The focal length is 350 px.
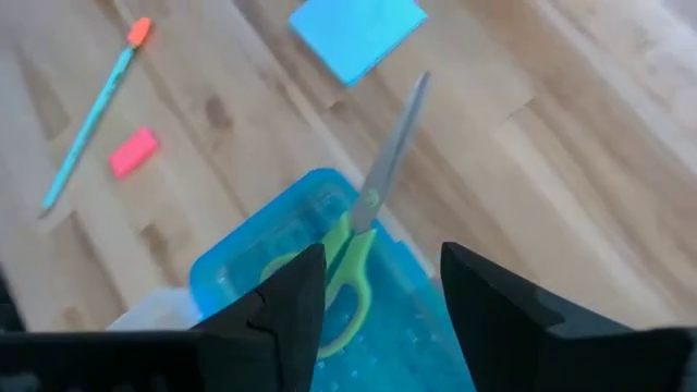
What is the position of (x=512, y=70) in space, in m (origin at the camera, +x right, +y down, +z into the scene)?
(0.108, -0.088, 0.241)

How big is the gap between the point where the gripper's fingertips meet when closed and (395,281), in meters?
0.138

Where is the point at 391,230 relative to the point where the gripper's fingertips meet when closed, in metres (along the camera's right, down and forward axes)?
(0.015, 0.004, 0.139)

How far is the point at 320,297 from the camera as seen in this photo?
9.1 cm

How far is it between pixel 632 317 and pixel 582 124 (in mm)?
124

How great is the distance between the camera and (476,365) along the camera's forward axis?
0.083 meters

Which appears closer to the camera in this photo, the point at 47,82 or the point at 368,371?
the point at 368,371

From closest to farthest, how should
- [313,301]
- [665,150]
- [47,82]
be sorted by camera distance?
[313,301] < [665,150] < [47,82]

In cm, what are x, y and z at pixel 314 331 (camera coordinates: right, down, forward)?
(-1.0, 3.2, 8.6)

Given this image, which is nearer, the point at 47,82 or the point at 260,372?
the point at 260,372

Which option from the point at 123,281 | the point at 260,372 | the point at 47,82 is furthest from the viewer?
the point at 47,82

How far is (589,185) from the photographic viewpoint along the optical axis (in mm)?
226

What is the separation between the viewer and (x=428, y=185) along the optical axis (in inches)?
9.67

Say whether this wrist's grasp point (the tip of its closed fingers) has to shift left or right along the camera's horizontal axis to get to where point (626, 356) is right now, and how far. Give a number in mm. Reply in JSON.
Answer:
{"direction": "right", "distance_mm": 23}

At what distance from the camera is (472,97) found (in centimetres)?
24.5

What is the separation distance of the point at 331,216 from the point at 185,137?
141 mm

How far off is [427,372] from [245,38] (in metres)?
0.284

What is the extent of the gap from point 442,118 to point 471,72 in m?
0.038

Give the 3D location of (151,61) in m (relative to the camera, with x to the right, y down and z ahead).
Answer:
(-0.176, -0.118, 0.304)

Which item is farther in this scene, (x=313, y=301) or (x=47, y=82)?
(x=47, y=82)

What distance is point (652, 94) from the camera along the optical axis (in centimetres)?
22.4

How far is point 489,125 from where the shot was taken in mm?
241

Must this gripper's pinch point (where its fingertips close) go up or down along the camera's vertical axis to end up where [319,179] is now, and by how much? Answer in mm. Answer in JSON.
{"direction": "up", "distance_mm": 32}

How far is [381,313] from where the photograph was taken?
24.0 centimetres

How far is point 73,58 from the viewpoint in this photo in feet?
1.059

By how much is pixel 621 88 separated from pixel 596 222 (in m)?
0.089

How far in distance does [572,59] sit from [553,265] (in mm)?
137
